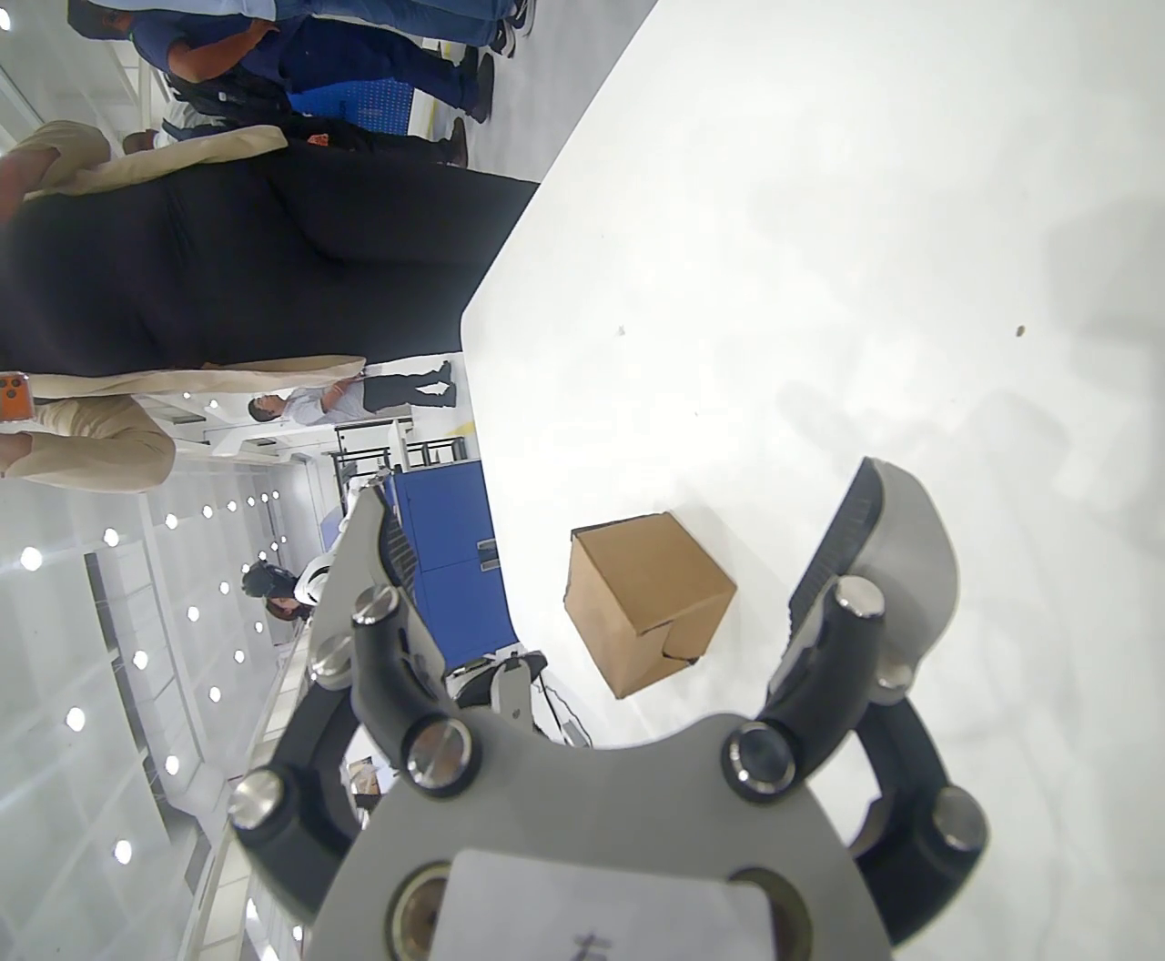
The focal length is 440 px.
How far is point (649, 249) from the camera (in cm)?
30.2
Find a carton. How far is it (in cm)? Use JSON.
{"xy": [645, 596], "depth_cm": 26.4}
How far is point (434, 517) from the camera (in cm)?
135.0
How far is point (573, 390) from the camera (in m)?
0.429
